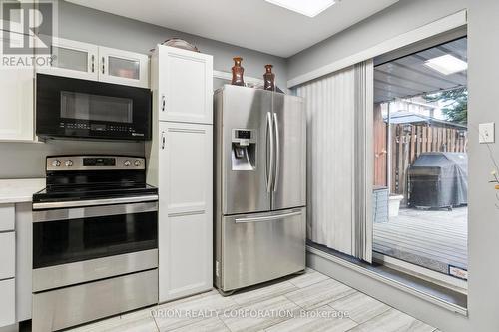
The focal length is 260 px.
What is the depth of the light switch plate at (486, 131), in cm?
165.6
